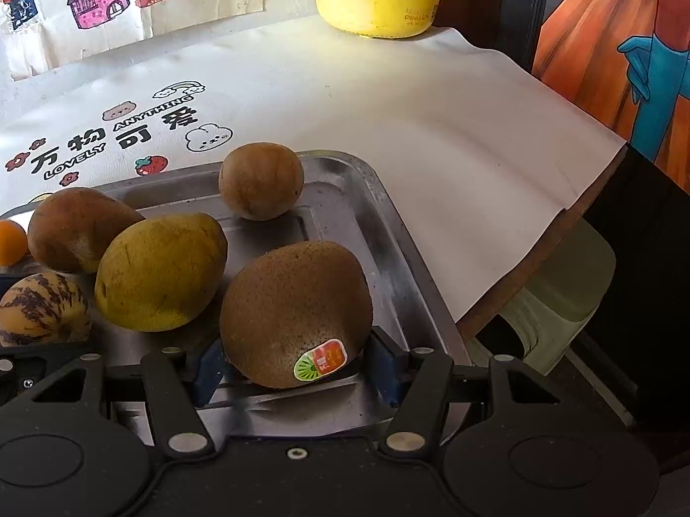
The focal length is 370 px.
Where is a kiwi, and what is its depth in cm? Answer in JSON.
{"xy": [297, 311], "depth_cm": 11.6}
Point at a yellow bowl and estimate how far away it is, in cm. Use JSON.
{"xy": [360, 4], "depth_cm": 38.6}
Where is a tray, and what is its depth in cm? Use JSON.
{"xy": [344, 205], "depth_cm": 23.6}
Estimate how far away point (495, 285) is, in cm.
19.2
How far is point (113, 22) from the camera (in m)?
0.368
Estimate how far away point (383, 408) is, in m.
0.147
